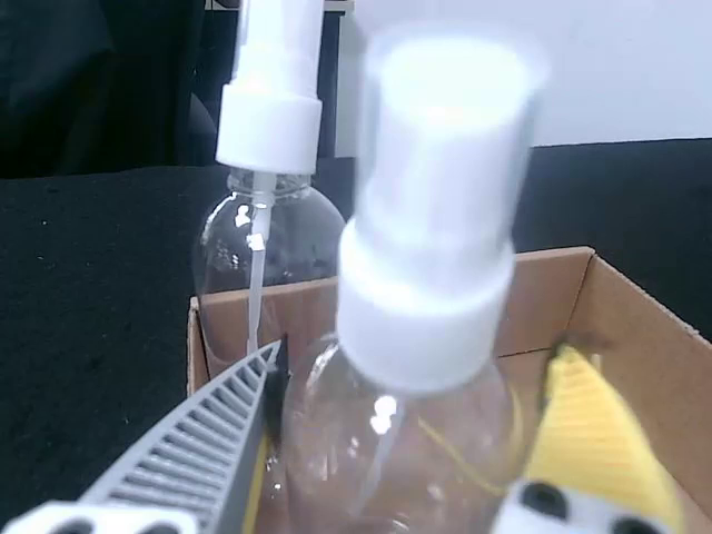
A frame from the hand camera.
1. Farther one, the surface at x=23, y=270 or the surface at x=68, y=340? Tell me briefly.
The surface at x=23, y=270, I'd say.
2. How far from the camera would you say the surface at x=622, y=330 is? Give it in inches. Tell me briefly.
About 7.3 inches from the camera.
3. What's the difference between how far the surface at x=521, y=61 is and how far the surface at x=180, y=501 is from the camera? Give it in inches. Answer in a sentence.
I'd say 36.2 inches.
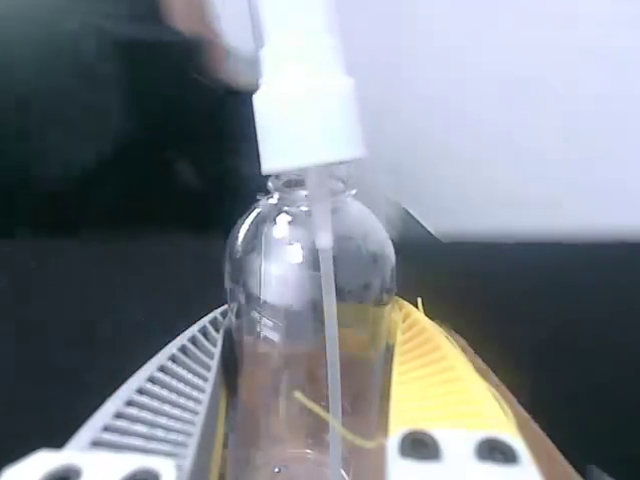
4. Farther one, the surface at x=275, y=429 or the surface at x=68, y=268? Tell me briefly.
The surface at x=68, y=268, I'd say.
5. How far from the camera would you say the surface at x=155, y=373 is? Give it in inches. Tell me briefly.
About 3.8 inches from the camera.
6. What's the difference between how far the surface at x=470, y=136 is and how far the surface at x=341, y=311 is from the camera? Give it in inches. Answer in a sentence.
I'd say 18.6 inches.
